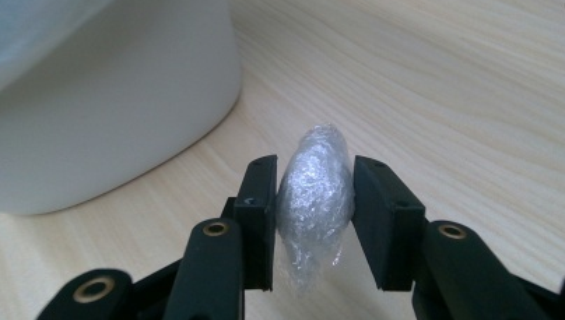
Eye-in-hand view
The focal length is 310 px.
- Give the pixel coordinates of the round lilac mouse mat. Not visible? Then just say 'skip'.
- skip
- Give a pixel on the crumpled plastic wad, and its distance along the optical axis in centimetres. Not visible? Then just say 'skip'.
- (315, 200), 9 cm
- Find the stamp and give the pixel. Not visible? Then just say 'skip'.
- skip
